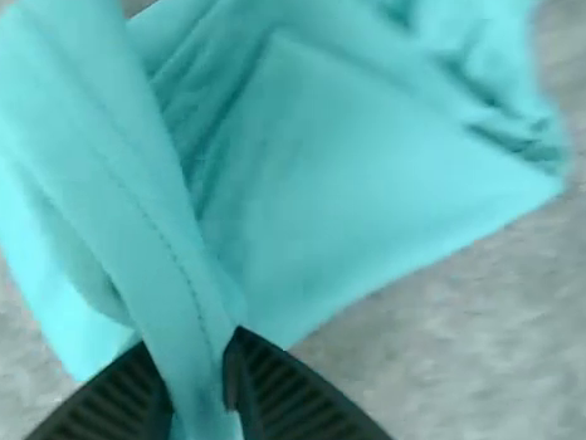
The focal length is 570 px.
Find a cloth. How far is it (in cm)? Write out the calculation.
Position in the image: (249, 152)
Endpoints: (2, 248), (494, 231)
Size in the image = sqrt((494 - 2)^2 + (248 - 231)^2) = 492 px
Physical size: about 15.8 cm
Distance from the camera = focal length * physical size / size in the image = 570 * 15.8 / 492 = 18.3 cm
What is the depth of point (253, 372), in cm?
11.4
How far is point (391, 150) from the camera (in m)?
0.173
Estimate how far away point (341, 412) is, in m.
0.096
